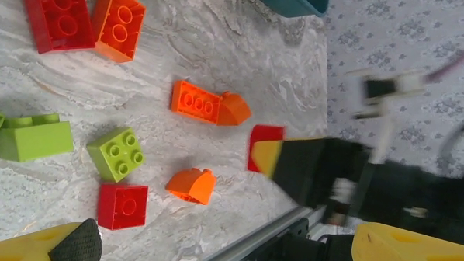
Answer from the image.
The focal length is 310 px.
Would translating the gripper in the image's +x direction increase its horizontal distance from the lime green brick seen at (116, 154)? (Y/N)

Y

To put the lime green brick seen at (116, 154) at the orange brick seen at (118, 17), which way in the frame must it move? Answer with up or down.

up

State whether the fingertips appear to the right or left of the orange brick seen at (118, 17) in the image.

right

